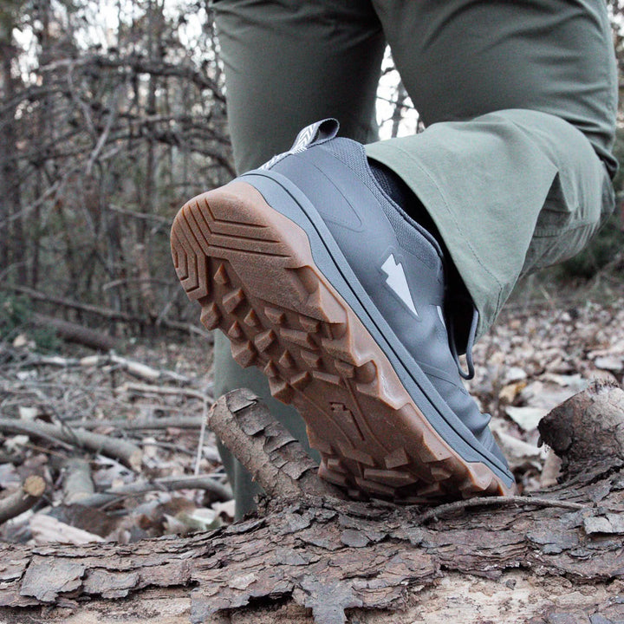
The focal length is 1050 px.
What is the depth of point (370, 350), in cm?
65.0
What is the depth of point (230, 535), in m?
0.694
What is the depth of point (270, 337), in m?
0.670
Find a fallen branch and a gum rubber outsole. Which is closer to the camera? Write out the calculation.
Fallen branch: pixel (111, 312), depth ≈ 356.4 cm
Gum rubber outsole: pixel (315, 350), depth ≈ 64.9 cm
Comparison: 64.9 < 356.4
Closer: gum rubber outsole
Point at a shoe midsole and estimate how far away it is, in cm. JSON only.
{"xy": [371, 318], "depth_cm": 66.1}
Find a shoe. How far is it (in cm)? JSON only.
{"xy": [341, 320], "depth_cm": 63.5}
